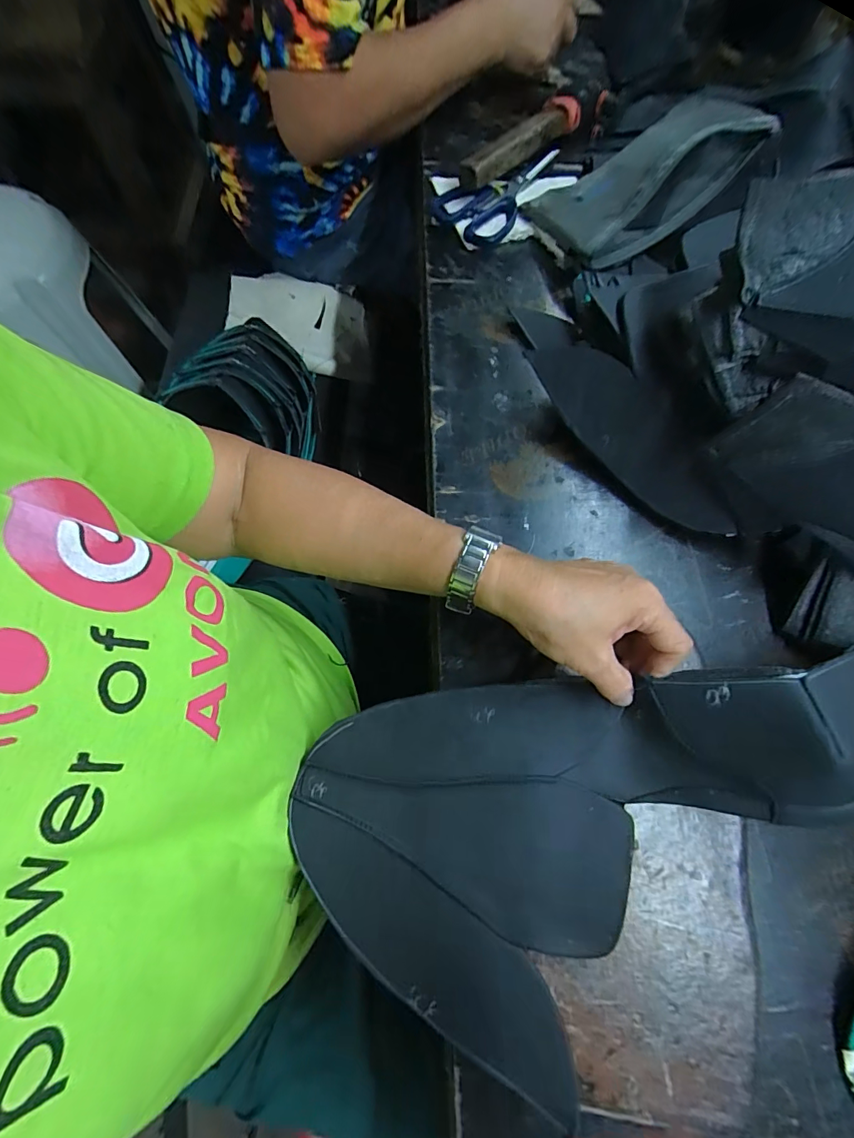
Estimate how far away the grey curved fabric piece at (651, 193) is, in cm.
42.5
